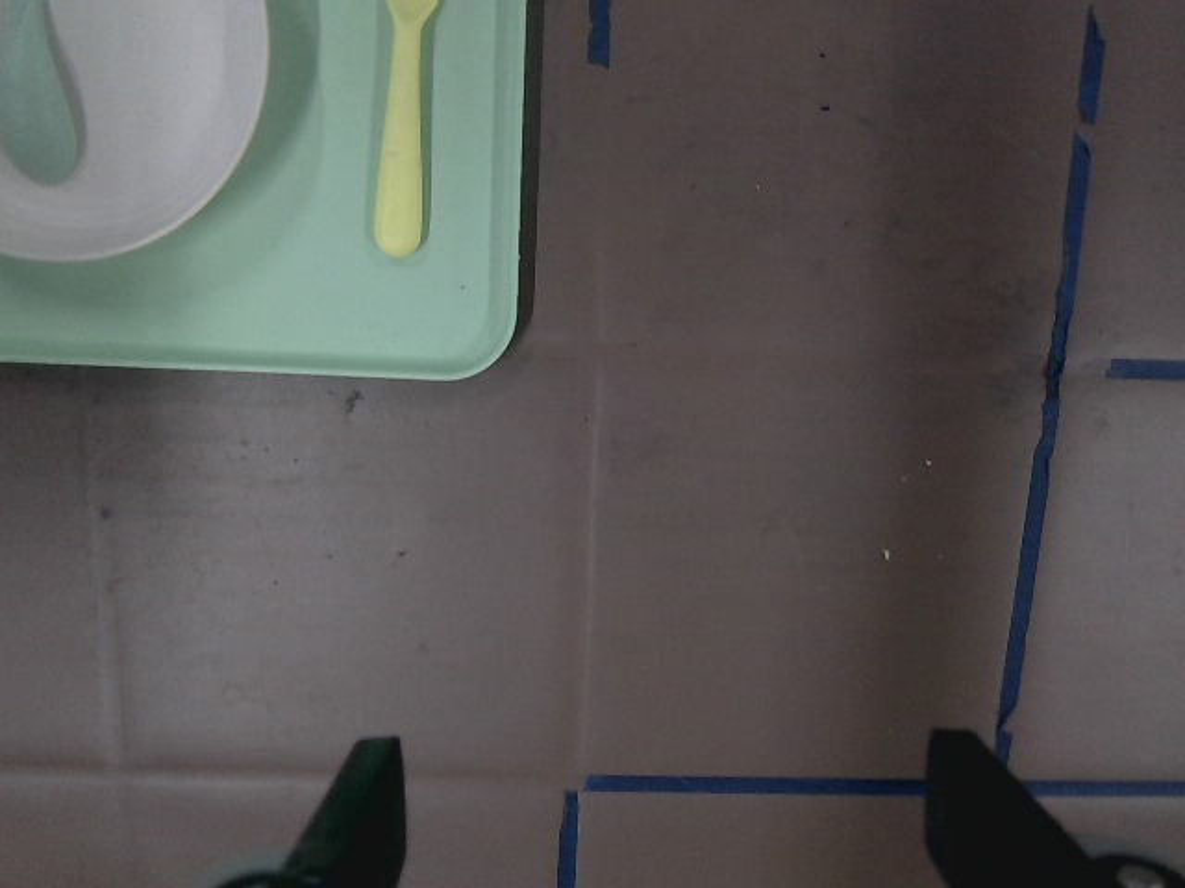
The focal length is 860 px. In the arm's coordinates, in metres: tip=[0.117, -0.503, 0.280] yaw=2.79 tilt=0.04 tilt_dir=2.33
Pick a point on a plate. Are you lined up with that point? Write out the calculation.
Plate: at (167, 78)
Going straight down, the gripper lands at: (603, 492)
Offset right in the image ≈ -0.197 m
Offset up in the image ≈ 0.201 m
Image right, in the arm's axes = (cos(yaw), sin(yaw)) = (cos(2.79), sin(2.79)) = (-0.939, 0.344)
Image up, in the arm's axes = (-sin(yaw), cos(yaw)) = (-0.344, -0.939)
Move = offset right × image right + offset up × image up = -0.197 × (-0.939, 0.344) + 0.201 × (-0.344, -0.939) = (0.116, -0.257) m
New position = tip + move = (0.117, -0.503) + (0.116, -0.257) = (0.233, -0.760) m
Distance to move = √(0.116² + (-0.257)²) = 0.282 m
Lined up (within 0.02 m)? 0.282 ≥ 0.02, so no
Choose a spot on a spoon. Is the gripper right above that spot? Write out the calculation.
Spoon: at (39, 121)
Going straight down, the gripper lands at: (603, 492)
Offset right in the image ≈ -0.257 m
Offset up in the image ≈ 0.184 m
Image right, in the arm's axes = (cos(yaw), sin(yaw)) = (cos(2.79), sin(2.79)) = (-0.939, 0.344)
Image up, in the arm's axes = (-sin(yaw), cos(yaw)) = (-0.344, -0.939)
Move = offset right × image right + offset up × image up = -0.257 × (-0.939, 0.344) + 0.184 × (-0.344, -0.939) = (0.178, -0.261) m
New position = tip + move = (0.117, -0.503) + (0.178, -0.261) = (0.295, -0.764) m
Distance to move = √(0.178² + (-0.261)²) = 0.316 m
Lined up (within 0.02 m)? 0.316 ≥ 0.02, so no
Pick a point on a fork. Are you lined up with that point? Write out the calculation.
Fork: at (400, 165)
Going straight down, the gripper lands at: (603, 492)
Offset right in the image ≈ -0.093 m
Offset up in the image ≈ 0.161 m
Image right, in the arm's axes = (cos(yaw), sin(yaw)) = (cos(2.79), sin(2.79)) = (-0.939, 0.344)
Image up, in the arm's axes = (-sin(yaw), cos(yaw)) = (-0.344, -0.939)
Move = offset right × image right + offset up × image up = -0.093 × (-0.939, 0.344) + 0.161 × (-0.344, -0.939) = (0.032, -0.183) m
New position = tip + move = (0.117, -0.503) + (0.032, -0.183) = (0.149, -0.686) m
Distance to move = √(0.032² + (-0.183)²) = 0.186 m
Lined up (within 0.02 m)? 0.186 ≥ 0.02, so no
